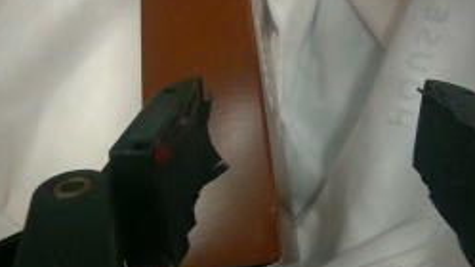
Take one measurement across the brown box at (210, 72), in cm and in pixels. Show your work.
Actual size: about 4.7 cm
Edges: (144, 75), (260, 71)
Apparent size = sqrt((260 - 144)^2 + (75 - 71)^2) = 116 px
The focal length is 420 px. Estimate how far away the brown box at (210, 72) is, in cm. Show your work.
Distance from the camera = focal length * actual size / apparent size = 420 * 4.7 / 116 = 17.0 cm
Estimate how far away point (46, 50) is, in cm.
21.6
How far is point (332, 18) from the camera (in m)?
0.224
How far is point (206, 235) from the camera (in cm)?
14.0
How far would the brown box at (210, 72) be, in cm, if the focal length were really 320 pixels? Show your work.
Distance from the camera = focal length * actual size / apparent size = 320 * 4.7 / 116 = 13.0 cm
